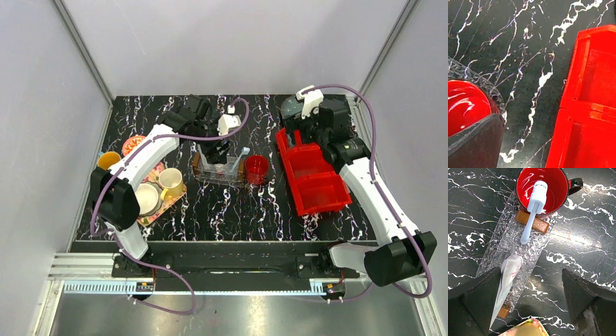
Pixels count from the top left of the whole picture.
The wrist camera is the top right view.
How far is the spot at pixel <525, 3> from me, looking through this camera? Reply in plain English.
Measured from the camera, the spot at pixel <525, 3> is 45.4 cm away.

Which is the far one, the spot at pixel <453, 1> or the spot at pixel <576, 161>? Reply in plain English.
As for the spot at pixel <453, 1> and the spot at pixel <576, 161>, the farther away is the spot at pixel <453, 1>.

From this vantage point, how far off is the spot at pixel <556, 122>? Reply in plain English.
In this image, the depth of the spot at pixel <556, 122> is roughly 38.2 cm.

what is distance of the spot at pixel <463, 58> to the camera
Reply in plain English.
In camera coordinates, the spot at pixel <463, 58> has a depth of 43.7 cm.

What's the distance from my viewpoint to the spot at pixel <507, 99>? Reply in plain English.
The spot at pixel <507, 99> sits 42.1 cm from the camera.

